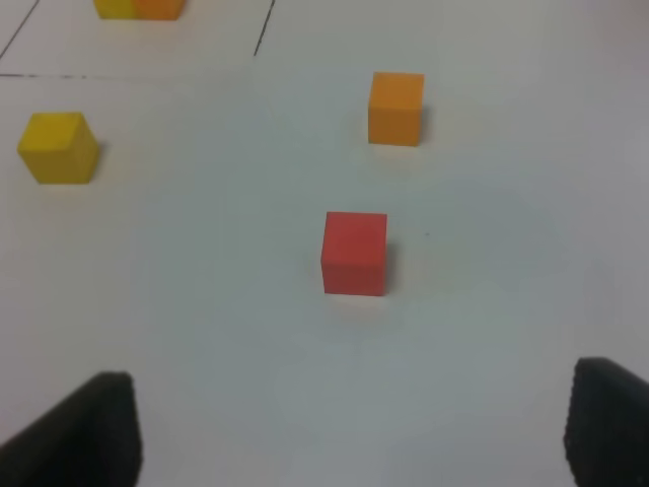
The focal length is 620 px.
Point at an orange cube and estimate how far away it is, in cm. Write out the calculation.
Pixel: (395, 109)
Endpoints: (394, 144), (397, 73)
Span in the image = sqrt((397 - 394)^2 + (144 - 73)^2) = 71 px
True span: about 5.5 cm
Depth = focal length * true span / span in the image = 620 * 5.5 / 71 = 48.0 cm
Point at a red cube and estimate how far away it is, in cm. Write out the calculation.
Pixel: (352, 259)
Endpoints: (352, 295), (354, 213)
Span in the image = sqrt((354 - 352)^2 + (295 - 213)^2) = 82 px
True span: about 5.4 cm
Depth = focal length * true span / span in the image = 620 * 5.4 / 82 = 40.8 cm
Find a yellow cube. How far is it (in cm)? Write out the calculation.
Pixel: (57, 147)
Endpoints: (18, 148), (98, 148)
Span in the image = 98 - 18 = 80 px
True span: about 5.9 cm
Depth = focal length * true span / span in the image = 620 * 5.9 / 80 = 45.7 cm
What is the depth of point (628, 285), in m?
0.413
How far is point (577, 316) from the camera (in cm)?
40.0
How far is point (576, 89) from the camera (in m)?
0.538
